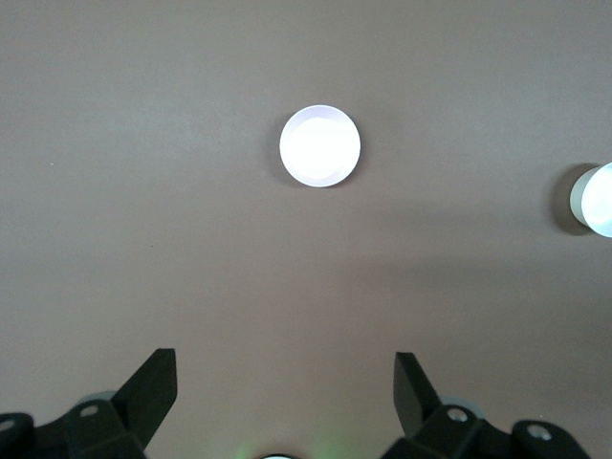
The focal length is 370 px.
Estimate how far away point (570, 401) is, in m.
0.660
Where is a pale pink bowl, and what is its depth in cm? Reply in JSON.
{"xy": [320, 145], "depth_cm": 58.7}
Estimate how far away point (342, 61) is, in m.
0.573
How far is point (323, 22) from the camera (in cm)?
56.3
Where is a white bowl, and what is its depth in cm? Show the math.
Pixel: (595, 199)
Edges: (590, 169), (590, 229)
Apparent size = 229 - 169 = 60 px
True size: about 9.1 cm
Depth = focal length * true size / apparent size = 370 * 9.1 / 60 = 56.1 cm
